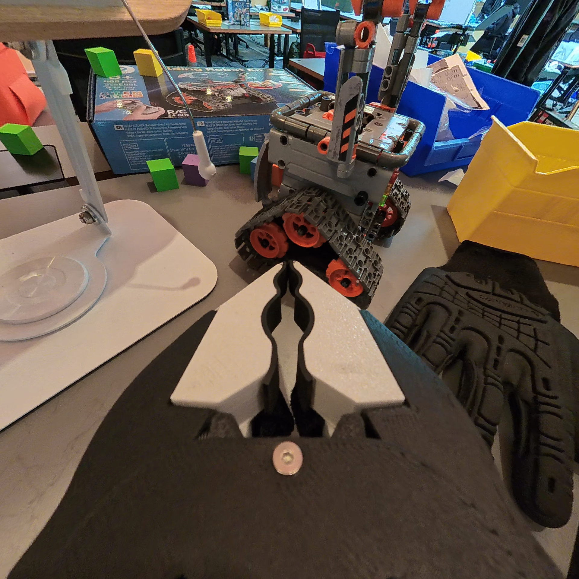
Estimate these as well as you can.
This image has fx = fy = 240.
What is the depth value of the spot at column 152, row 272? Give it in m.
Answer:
0.212 m.
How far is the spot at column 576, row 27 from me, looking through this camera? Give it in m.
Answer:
It's about 3.799 m away.
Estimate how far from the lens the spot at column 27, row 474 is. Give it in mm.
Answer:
About 128 mm from the camera.
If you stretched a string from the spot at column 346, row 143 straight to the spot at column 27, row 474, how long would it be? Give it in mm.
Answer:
approx 246 mm
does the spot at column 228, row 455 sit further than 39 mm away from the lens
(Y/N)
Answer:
Y
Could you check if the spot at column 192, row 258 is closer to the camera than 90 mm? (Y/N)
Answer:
N
